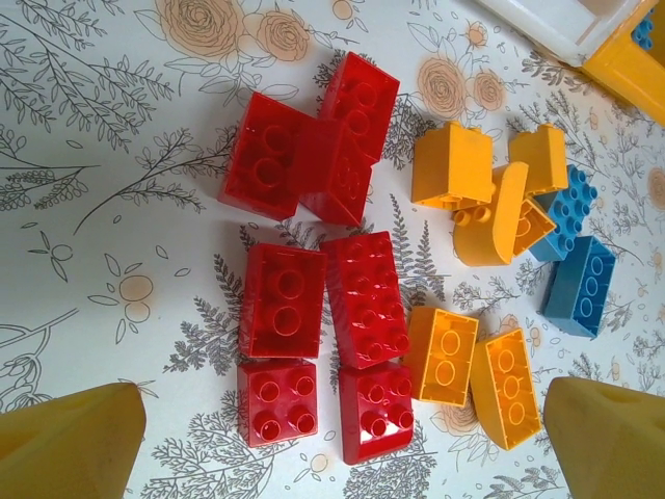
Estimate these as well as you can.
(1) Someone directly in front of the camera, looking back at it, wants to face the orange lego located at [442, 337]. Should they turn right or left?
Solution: left
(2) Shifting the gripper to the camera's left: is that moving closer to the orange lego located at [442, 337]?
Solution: no
